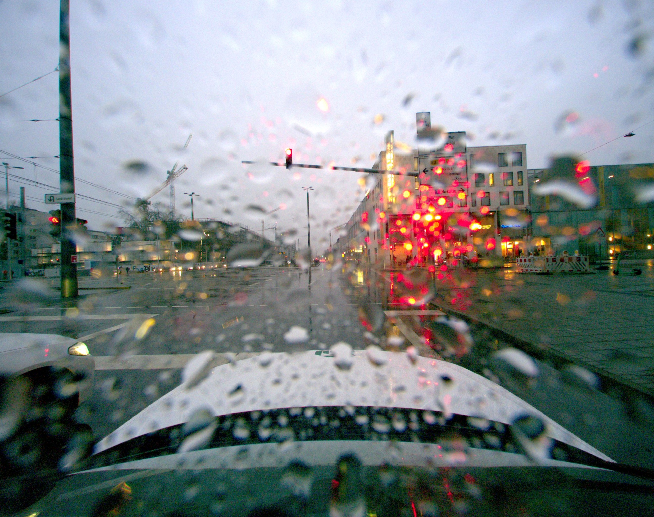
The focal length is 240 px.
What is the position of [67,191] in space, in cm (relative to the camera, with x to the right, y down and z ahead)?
(-1080, -265, 1001)

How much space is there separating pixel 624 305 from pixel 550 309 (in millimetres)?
1782

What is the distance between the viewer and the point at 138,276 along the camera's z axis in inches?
2533

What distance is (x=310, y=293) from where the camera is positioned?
10146mm

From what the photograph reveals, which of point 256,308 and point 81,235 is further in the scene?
point 81,235

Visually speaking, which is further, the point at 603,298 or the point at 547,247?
the point at 547,247

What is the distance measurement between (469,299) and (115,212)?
48.9ft

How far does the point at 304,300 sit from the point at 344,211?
4918 centimetres

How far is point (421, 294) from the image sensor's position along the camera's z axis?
968 cm

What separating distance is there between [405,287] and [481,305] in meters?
4.89

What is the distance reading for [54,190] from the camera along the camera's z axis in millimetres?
9885

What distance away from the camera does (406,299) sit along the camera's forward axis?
28.8 ft

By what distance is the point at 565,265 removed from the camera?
1482 centimetres

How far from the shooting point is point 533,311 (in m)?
5.92

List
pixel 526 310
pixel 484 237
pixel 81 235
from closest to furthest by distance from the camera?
pixel 526 310, pixel 81 235, pixel 484 237

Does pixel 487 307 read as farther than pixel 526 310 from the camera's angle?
Yes

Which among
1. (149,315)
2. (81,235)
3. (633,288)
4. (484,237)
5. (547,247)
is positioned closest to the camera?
(149,315)

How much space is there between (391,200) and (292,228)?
29934 millimetres

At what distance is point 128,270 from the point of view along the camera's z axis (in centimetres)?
5517

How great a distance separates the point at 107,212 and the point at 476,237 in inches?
2092

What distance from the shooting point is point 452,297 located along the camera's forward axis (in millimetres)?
8621

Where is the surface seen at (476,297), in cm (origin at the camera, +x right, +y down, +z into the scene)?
(494, 135, 833)

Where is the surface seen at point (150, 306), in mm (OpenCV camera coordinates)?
(-5821, 1583, 7879)
